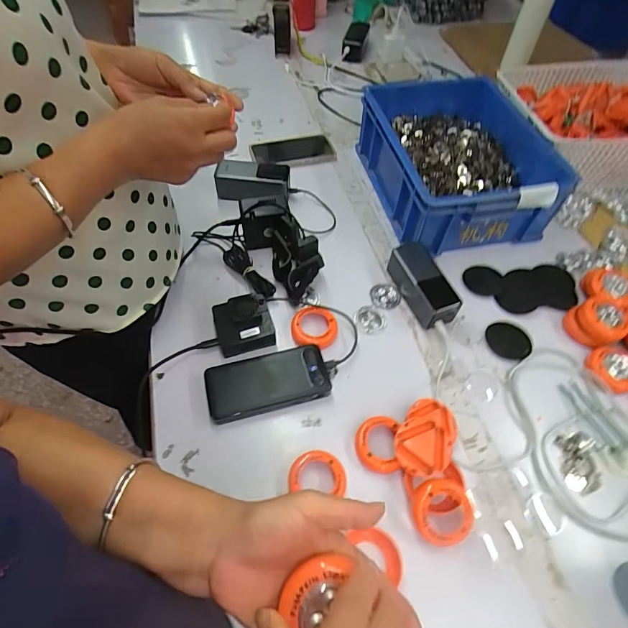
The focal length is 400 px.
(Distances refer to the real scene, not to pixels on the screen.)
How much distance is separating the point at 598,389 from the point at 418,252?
31.7cm

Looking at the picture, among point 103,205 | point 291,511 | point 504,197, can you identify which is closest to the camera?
point 291,511

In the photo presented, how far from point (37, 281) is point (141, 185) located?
0.523 ft

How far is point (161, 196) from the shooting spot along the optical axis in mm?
548

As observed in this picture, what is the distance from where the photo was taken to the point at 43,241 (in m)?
0.359

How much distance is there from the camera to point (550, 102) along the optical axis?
875 millimetres

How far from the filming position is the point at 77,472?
11.29 inches

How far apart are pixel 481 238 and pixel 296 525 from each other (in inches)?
23.56

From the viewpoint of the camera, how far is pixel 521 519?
0.461 metres

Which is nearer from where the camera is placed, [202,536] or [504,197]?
[202,536]

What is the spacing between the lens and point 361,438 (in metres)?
0.494

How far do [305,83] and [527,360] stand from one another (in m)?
0.863

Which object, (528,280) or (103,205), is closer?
(103,205)

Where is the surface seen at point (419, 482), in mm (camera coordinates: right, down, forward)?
(122, 194, 463)

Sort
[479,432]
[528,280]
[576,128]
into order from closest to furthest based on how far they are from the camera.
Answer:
[479,432], [528,280], [576,128]

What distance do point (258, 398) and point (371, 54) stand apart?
1113 millimetres

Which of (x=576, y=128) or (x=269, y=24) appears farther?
(x=269, y=24)

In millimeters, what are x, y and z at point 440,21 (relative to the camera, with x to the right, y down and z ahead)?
(437, -1011, 1394)

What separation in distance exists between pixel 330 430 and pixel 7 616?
15.01 inches

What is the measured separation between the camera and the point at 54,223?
1.173ft

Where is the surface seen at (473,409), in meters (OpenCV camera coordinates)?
(0.213, 0.128, 0.538)

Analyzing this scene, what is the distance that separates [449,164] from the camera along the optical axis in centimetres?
73.1

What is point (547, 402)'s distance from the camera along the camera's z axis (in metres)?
0.540
